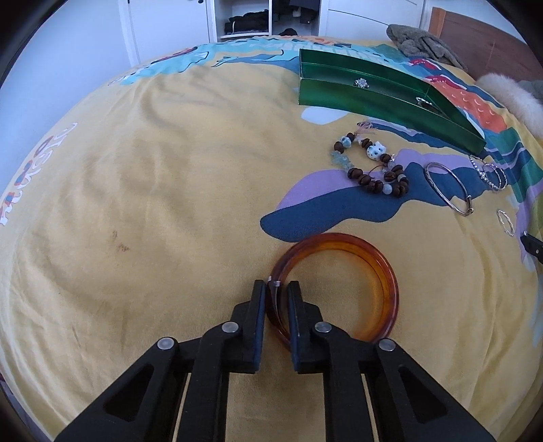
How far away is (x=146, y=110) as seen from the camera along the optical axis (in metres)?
0.213

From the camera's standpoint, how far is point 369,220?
0.426ft

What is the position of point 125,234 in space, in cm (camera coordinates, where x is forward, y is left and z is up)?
(12.1, 10.8, -0.2)

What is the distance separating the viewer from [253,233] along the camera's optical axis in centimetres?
12.7

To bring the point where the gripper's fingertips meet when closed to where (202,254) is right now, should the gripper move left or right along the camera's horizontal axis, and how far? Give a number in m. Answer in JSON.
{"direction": "left", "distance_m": 0.044}

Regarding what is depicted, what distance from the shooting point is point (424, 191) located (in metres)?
0.144

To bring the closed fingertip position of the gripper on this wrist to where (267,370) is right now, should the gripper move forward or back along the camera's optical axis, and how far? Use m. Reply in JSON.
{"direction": "back", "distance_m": 0.042}

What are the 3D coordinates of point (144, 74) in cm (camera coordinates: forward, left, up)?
(34.3, 34.0, 40.6)

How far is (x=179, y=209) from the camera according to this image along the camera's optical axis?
0.134 m

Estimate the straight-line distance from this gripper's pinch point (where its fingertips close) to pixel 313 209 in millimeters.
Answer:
55

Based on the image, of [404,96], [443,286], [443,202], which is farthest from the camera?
[404,96]

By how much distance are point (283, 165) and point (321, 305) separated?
10.4cm

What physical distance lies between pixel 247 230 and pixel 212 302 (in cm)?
4.8

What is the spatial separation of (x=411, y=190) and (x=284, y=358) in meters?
0.153

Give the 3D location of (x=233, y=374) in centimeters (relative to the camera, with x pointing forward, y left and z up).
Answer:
(8.6, 2.1, -7.2)

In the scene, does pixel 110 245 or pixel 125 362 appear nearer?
pixel 125 362

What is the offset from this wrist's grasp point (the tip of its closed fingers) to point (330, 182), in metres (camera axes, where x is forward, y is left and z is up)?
(0.015, -0.039, 0.070)

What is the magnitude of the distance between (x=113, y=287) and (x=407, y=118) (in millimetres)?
333

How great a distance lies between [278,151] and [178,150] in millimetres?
92

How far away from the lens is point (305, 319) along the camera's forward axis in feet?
0.276

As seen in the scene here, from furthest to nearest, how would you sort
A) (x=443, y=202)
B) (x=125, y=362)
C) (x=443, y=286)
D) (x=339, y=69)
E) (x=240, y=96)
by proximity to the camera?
(x=339, y=69), (x=240, y=96), (x=443, y=202), (x=443, y=286), (x=125, y=362)

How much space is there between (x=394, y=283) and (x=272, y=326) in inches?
2.88

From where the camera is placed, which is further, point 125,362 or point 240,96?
point 240,96

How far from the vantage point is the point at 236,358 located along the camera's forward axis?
64mm

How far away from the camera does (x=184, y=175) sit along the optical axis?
15.0 cm

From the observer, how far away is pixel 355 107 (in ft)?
0.655

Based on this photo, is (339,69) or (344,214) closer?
(344,214)
